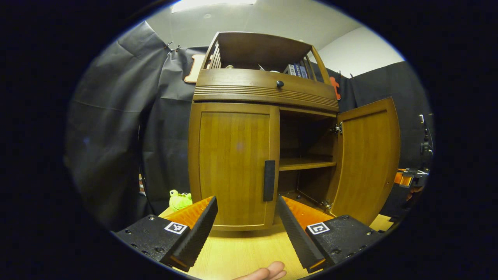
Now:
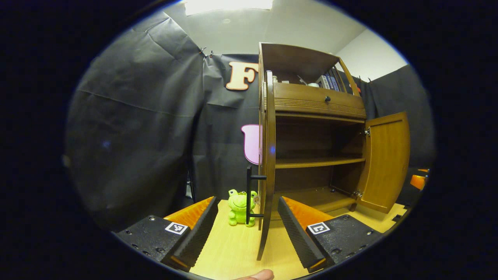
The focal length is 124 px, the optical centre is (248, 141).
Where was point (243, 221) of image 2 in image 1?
hidden
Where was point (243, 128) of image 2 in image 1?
hidden
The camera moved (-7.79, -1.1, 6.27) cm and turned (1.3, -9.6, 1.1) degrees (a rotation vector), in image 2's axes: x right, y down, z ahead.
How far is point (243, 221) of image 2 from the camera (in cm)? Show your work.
In image 1: hidden, so can't triangulate
Depth ≈ 50.6 cm
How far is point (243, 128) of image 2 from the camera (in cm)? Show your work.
In image 1: hidden, so can't triangulate
Depth ≈ 80.8 cm
